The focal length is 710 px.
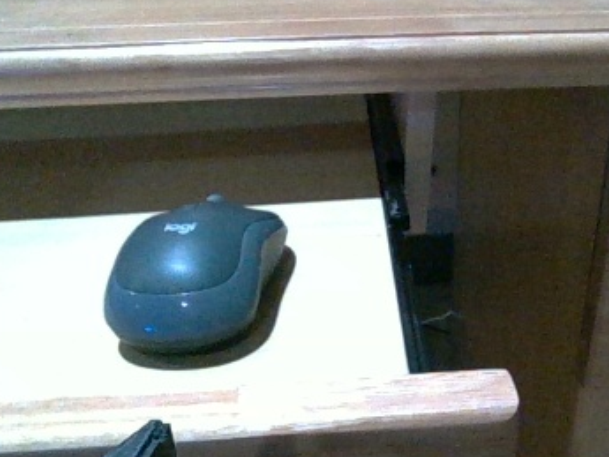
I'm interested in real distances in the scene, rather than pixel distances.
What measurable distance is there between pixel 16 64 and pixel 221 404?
0.727 feet

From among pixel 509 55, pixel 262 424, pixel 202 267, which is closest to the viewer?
pixel 262 424

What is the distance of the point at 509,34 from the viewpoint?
32.8cm

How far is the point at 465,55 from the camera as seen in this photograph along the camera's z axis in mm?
327

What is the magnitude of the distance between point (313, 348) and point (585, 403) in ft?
0.903

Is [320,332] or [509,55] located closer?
[320,332]

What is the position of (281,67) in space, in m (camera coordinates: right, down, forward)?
(-0.010, -0.073, 0.334)

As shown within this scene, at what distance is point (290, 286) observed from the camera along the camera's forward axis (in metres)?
0.282

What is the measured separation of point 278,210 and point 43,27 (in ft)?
0.525

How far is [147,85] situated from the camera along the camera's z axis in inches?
13.50

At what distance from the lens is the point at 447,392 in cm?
18.8

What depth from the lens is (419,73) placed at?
0.332 metres

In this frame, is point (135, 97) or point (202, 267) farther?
point (135, 97)

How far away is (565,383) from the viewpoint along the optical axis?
1.522 feet

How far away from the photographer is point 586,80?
332mm

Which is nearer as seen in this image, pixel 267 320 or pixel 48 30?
pixel 267 320

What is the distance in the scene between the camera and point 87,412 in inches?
7.78

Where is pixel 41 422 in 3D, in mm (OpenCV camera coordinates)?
(-70, 52, 195)

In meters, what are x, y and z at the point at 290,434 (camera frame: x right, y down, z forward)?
(-0.004, 0.054, 0.183)

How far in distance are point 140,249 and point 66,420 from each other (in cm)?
7.4

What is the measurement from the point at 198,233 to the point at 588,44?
0.671 ft

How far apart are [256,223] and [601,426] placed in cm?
31.0

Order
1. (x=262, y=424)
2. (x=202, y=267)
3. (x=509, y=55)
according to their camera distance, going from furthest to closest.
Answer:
(x=509, y=55) → (x=202, y=267) → (x=262, y=424)
